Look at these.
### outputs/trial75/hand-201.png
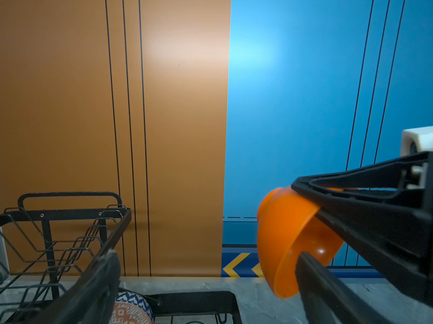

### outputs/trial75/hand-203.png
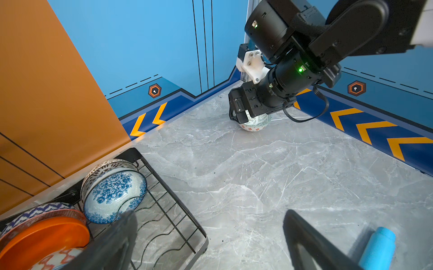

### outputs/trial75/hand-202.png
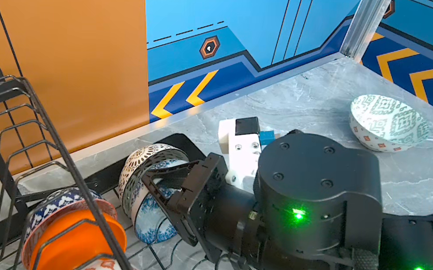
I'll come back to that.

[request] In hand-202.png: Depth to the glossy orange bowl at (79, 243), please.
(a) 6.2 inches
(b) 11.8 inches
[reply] b
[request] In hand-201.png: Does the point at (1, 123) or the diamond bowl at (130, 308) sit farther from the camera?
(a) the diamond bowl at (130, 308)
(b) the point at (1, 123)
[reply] b
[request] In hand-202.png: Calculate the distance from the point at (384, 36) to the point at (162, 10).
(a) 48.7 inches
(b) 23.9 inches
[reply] b
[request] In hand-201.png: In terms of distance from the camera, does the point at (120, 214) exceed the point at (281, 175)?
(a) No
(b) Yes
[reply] a
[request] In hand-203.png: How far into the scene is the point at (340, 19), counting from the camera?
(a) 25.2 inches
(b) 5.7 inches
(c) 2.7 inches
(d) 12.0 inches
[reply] b
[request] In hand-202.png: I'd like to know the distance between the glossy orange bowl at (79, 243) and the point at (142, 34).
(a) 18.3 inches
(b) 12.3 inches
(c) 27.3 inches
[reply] b
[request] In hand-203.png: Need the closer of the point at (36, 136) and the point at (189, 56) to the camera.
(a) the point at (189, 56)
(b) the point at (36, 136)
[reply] b
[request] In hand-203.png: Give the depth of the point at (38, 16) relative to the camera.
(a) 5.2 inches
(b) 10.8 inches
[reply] b
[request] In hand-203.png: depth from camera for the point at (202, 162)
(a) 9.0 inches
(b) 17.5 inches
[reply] b
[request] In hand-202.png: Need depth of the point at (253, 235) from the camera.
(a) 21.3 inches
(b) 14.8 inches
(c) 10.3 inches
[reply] c
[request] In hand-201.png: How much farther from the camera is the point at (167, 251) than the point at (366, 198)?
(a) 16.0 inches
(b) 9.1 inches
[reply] a
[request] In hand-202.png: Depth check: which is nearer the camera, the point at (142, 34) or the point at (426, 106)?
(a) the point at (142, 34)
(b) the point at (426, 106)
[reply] a
